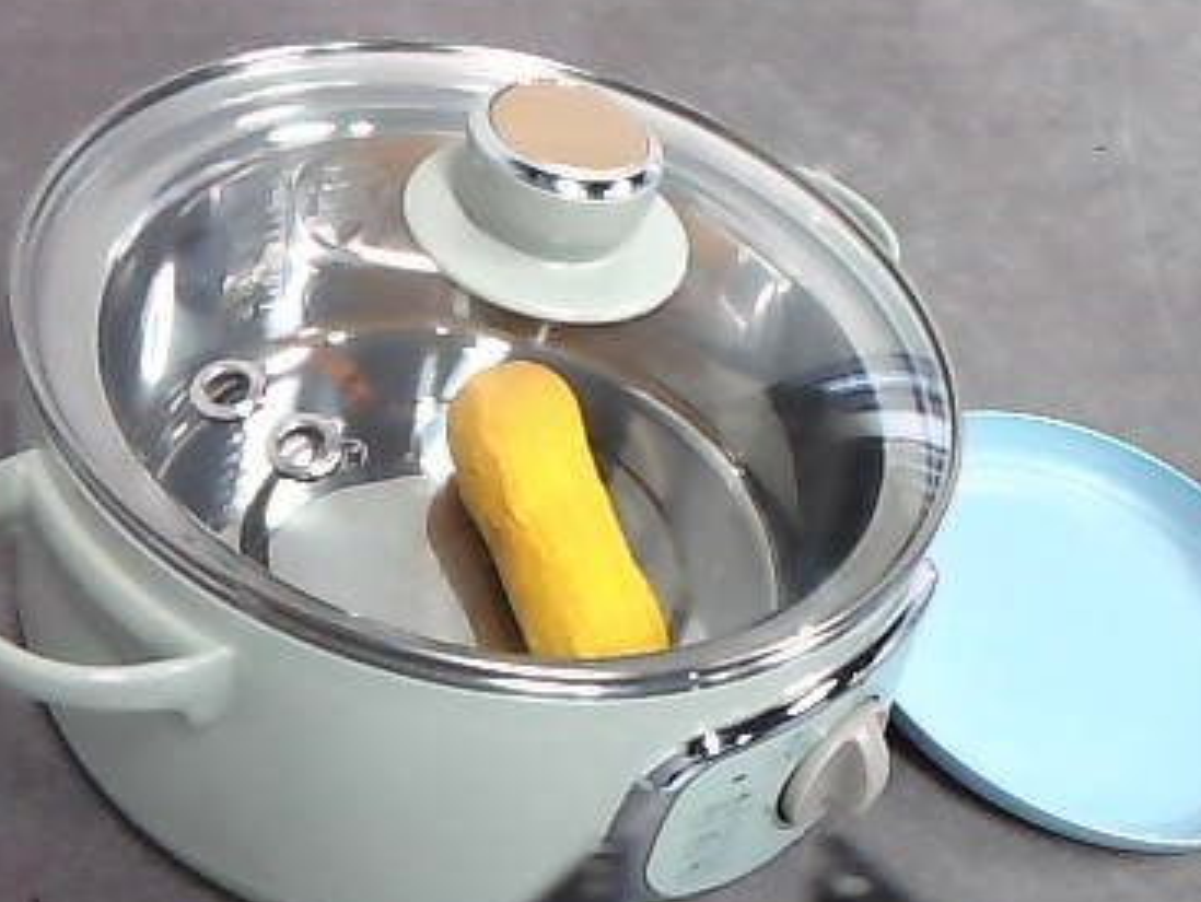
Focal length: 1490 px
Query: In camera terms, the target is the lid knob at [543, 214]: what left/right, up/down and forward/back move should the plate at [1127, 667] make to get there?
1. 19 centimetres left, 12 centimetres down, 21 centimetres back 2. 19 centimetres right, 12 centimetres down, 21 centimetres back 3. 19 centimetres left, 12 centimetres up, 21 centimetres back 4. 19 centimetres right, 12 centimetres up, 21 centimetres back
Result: 3. 19 centimetres left, 12 centimetres up, 21 centimetres back
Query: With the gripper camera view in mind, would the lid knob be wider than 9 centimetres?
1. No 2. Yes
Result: 1. No
